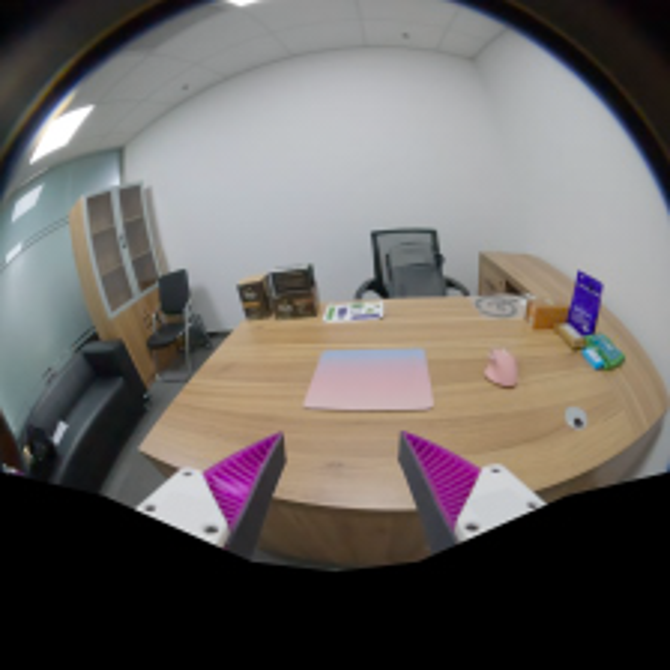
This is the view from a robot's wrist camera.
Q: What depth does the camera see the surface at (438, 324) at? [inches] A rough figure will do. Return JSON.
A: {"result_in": 29}
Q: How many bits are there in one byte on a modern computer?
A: Eight bits.
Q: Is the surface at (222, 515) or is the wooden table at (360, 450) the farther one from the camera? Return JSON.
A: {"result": "wooden table at (360, 450)"}
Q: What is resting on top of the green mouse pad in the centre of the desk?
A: The mat in the centre of the desk is pink and blue rather than green, and nothing is resting on it.
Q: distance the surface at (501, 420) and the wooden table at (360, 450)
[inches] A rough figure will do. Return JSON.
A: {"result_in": 10}
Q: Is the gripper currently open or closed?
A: It is open.
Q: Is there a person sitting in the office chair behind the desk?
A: No, it is unoccupied.
